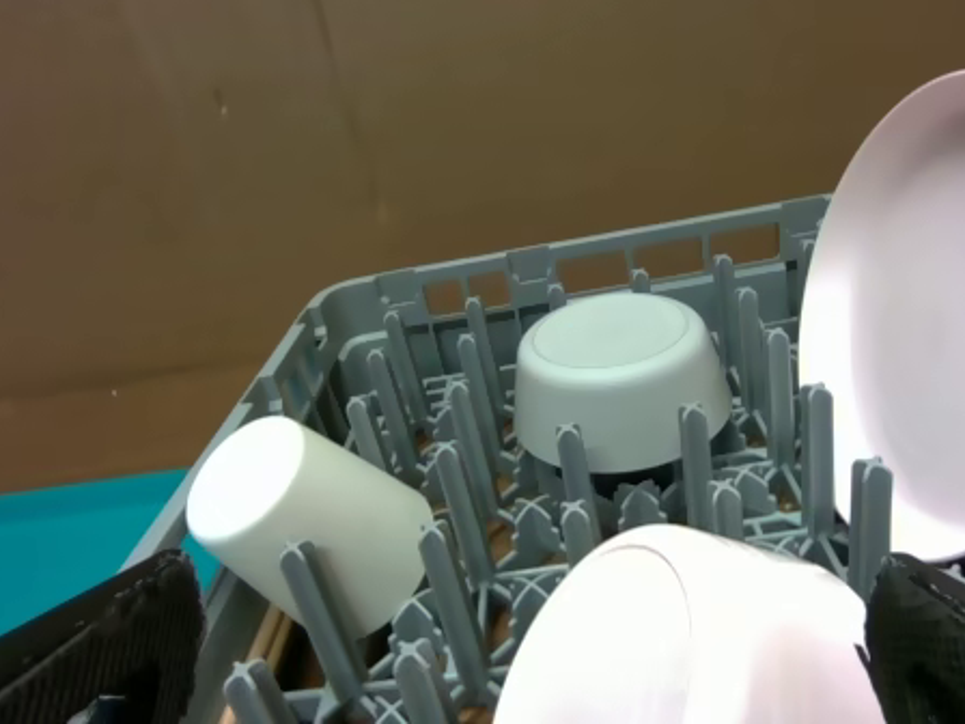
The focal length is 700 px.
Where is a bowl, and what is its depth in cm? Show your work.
Position in the image: (617, 365)
Endpoints: (515, 383), (726, 383)
Span in pixels = 726 - 515 = 211 px
Actual span: about 10.4 cm
Distance from the camera = focal length * actual span / span in pixels = 700 * 10.4 / 211 = 34.5 cm
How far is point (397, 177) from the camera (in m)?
0.582
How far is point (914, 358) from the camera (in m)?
0.302
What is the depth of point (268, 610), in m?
0.304
